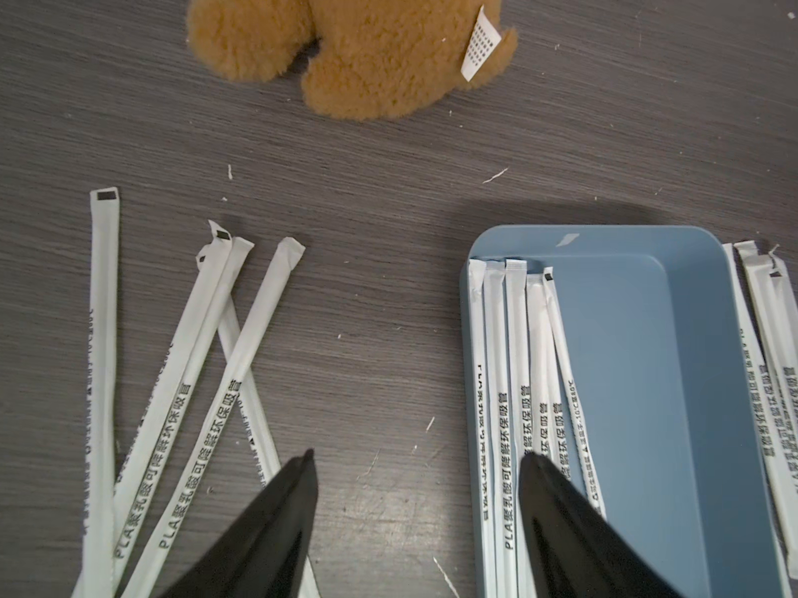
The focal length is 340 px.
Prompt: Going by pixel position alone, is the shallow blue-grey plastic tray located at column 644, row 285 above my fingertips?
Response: yes

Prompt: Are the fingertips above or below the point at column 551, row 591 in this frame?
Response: above

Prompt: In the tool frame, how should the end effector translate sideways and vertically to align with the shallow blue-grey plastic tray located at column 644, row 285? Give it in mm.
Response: right: 180 mm and down: 24 mm

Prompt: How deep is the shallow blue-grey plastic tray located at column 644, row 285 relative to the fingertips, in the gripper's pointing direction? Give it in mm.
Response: 167 mm

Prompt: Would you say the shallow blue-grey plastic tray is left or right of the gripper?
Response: right

